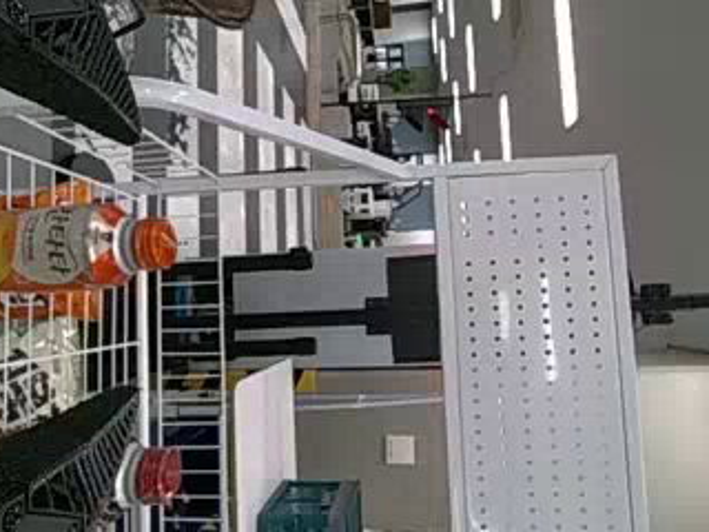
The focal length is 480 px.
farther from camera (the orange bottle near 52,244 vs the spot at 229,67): the spot at 229,67
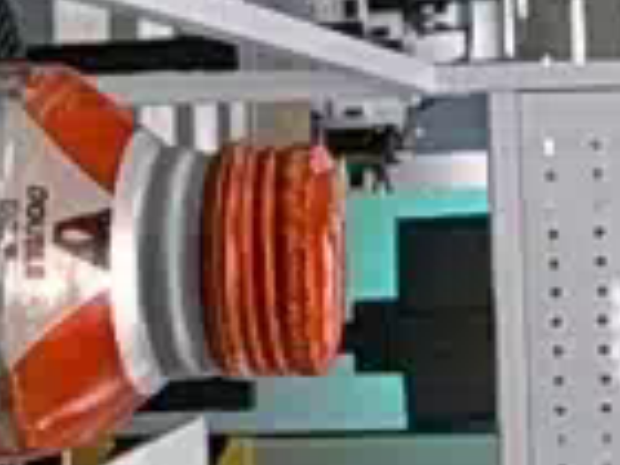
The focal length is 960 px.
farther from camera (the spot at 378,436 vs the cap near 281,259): the spot at 378,436
